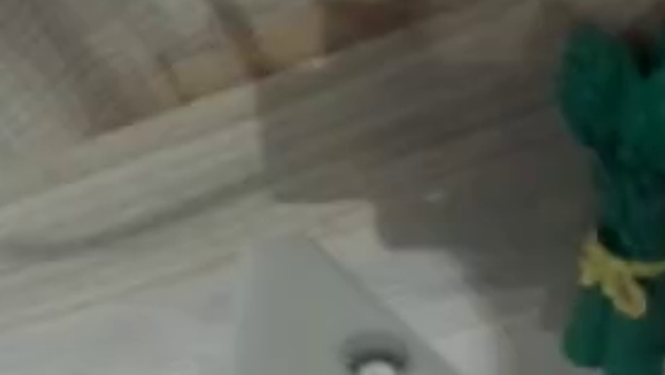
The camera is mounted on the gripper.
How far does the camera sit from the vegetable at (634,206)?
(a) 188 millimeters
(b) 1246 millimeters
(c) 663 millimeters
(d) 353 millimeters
a
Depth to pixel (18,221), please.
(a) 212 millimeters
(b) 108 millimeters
a
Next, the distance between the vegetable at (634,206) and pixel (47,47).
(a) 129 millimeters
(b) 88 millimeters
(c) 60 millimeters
a
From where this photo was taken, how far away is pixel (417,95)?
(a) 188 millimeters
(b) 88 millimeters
a
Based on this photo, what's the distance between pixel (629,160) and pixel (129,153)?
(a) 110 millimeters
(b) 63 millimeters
a
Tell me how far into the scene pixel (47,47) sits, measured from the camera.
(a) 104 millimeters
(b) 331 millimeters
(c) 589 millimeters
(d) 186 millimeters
d
